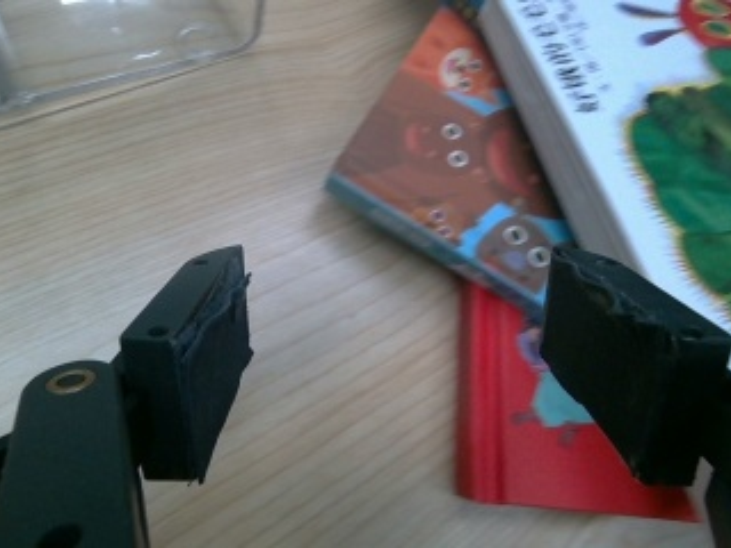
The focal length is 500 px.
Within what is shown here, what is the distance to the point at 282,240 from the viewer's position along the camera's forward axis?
0.505ft

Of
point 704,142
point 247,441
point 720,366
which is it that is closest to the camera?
point 720,366

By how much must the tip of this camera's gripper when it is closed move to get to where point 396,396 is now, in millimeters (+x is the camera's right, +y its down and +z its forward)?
(3, 34, 36)

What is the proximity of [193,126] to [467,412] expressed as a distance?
0.403ft

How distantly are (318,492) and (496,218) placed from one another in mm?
94

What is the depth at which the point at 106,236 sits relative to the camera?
0.459 ft

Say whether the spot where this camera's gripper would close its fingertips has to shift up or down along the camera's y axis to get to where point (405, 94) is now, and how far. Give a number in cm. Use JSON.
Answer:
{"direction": "up", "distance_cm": 5.9}

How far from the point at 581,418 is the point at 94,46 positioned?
0.19 metres

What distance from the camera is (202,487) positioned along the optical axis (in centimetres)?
12.6

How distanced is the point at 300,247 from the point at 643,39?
131 millimetres

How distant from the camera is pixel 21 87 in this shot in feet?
0.48

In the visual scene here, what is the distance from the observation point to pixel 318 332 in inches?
5.81

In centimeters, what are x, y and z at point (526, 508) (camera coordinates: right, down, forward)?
(4.7, 6.9, 14.7)

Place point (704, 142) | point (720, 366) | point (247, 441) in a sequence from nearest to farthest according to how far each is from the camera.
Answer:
point (720, 366) → point (247, 441) → point (704, 142)

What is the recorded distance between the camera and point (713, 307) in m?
0.13

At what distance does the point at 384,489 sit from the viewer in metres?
0.14

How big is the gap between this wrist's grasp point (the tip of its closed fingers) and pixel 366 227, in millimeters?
54

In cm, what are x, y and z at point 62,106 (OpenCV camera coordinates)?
(-9.4, -5.2, 14.9)

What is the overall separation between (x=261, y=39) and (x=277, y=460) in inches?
5.61

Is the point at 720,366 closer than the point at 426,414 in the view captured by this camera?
Yes

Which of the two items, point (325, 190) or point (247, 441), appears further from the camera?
point (325, 190)

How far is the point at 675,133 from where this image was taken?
0.15 metres

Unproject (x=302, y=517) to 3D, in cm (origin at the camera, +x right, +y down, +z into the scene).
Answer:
(-1.7, 6.4, 13.0)

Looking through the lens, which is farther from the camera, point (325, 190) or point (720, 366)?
point (325, 190)

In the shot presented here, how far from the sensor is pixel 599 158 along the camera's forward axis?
5.54 inches

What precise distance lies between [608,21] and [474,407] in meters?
0.13

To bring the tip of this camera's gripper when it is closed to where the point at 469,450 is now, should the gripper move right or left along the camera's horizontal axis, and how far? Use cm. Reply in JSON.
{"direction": "right", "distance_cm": 2.3}
